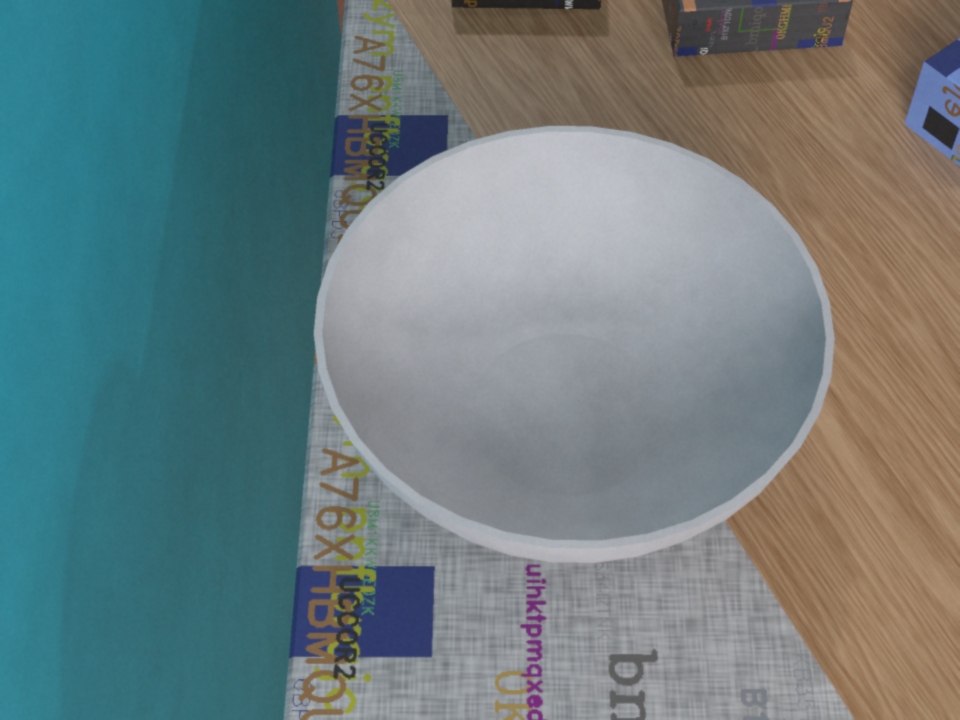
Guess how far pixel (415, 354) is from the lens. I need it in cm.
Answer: 61.4
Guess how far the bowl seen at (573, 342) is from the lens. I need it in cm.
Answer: 63.1
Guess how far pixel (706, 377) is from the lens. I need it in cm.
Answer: 61.2
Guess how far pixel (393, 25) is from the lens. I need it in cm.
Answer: 74.1
